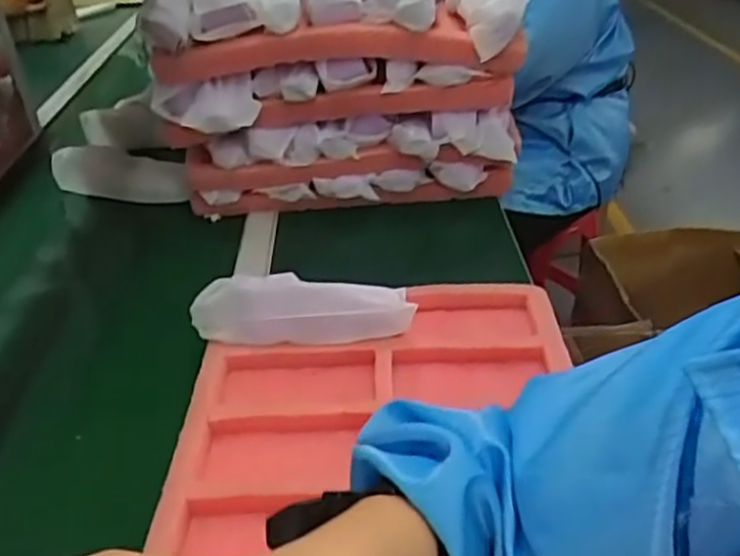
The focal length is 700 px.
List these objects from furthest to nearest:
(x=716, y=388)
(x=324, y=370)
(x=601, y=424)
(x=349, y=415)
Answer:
1. (x=324, y=370)
2. (x=349, y=415)
3. (x=601, y=424)
4. (x=716, y=388)

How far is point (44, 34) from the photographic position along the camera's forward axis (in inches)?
70.25

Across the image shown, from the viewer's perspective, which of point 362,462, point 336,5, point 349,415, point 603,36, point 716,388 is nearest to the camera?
point 716,388

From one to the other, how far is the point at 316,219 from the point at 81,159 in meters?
0.343

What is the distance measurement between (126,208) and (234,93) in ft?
0.999

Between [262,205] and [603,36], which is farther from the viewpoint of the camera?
[603,36]

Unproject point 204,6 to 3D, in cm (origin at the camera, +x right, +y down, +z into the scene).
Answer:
(-18.2, -29.7, 76.2)

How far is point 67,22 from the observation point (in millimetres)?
1819

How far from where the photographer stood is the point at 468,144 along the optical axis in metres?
0.876

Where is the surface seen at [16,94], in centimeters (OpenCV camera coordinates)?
(-56.7, -29.4, 111.6)

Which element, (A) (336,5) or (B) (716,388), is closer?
(B) (716,388)

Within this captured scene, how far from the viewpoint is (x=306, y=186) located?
2.981ft

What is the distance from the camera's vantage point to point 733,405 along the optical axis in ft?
0.849

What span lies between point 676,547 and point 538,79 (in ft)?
3.847

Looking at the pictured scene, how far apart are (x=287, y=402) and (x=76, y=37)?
1.540 metres

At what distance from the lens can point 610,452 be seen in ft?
1.053

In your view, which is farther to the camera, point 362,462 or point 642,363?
point 362,462

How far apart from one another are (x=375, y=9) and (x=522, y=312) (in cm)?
38.0

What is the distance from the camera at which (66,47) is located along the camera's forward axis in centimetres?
173.0

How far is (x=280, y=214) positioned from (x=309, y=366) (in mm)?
353

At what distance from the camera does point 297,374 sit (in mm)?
641

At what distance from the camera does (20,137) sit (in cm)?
116.4

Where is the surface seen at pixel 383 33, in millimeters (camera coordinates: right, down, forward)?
(15, -276, 786)
